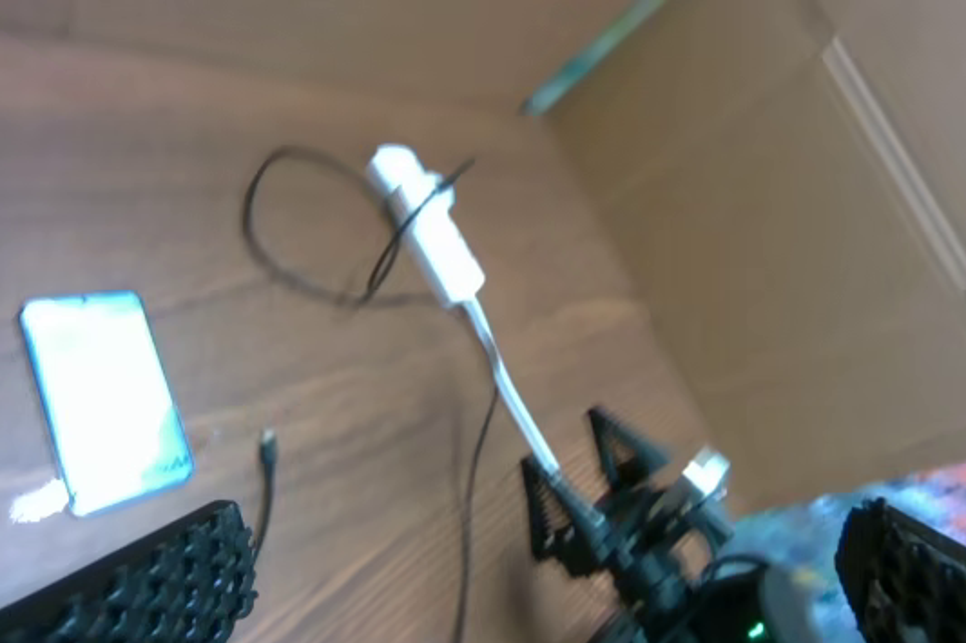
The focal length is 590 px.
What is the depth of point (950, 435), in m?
0.807
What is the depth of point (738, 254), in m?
0.944
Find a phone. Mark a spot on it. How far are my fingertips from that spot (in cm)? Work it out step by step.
Where the fingertips would meet: pixel (528, 535), depth ≈ 9.5 cm
Phone: pixel (111, 410), depth ≈ 42.7 cm
Forward = object depth − fingertip depth = 42.7 − 9.5 = 33.2 cm
Right of the fingertips ≈ -30.9 cm
Down from the fingertips ≈ 2.7 cm
Straight-line distance = √(forward² + right² + down²) = √(33.2² + (-30.9)² + 2.7²) = 45.4 cm
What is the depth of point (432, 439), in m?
0.617
